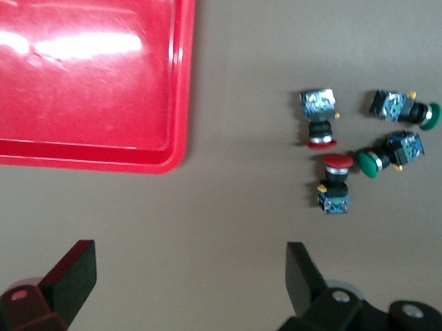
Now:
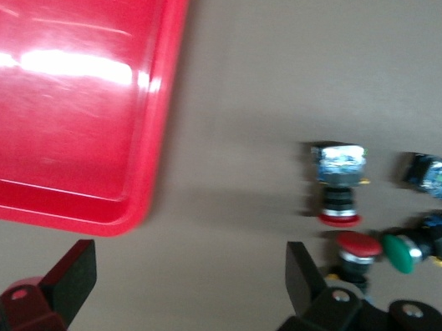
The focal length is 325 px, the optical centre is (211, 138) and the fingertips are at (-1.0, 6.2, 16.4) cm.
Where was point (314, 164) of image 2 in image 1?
[300, 107]
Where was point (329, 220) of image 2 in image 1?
[316, 146]
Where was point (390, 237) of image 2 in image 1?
[362, 154]
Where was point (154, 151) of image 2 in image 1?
[184, 109]
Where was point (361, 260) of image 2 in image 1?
[341, 172]
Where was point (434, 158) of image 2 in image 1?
[389, 93]
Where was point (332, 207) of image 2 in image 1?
[317, 136]
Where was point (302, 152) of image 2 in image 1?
[291, 99]
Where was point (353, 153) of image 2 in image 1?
[327, 96]
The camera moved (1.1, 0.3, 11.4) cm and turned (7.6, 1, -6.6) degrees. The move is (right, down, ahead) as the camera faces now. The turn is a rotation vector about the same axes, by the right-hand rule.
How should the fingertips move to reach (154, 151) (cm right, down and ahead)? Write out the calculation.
In image 1: (184, 109)
Lens distortion: small
With the camera's turn undone = (184, 109) rotated by (-7.6, -1, 6.6) degrees = (179, 149)
Disparity in x = 179 - 154 = 25 px
Pixels from centre = 179 - 211 = -32 px
Depth = (focal length * move right - pixels from centre * move ahead) / disparity = (325 * 1.1 - (-32) * 11.4) / 25 = (357.5 - (-364.8)) / 25 = 722.3 / 25 = 28.9 cm
Right of the camera = (x - centre x) * depth / focal length = (154 - 211) * 28.9 / 325 = -5.1 cm
Down from the camera = (y - centre y) * depth / focal length = (151 - 138) * 28.9 / 325 = 1.2 cm
From the fingertips = (right, down, depth) - fingertips = (-5.1, 1.2, 28.9) - (-1.0, 6.2, 16.4) = (-4.1, -5.0, 12.5) cm
Between the fingers? no
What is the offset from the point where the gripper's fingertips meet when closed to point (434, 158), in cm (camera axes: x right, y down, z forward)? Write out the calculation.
In image 1: (389, 93)
Lens distortion: small
With the camera's turn undone = (389, 93) rotated by (-7.6, -1, 6.6) degrees = (382, 157)
Disparity in x = 382 - 434 = -52 px
Pixels from centre = 382 - 211 = 171 px
Depth = (focal length * move right - pixels from centre * move ahead) / disparity = (325 * 1.1 - 171 * 11.4) / (-52) = (357.5 - 1949.4) / (-52) = -1591.9 / (-52) = 30.6 cm
Right of the camera: about 21.3 cm
Down from the camera: about 1.9 cm
From the fingertips = (right, down, depth) - fingertips = (21.3, 1.9, 30.6) - (-1.0, 6.2, 16.4) = (22.3, -4.3, 14.2) cm
Between the fingers? no
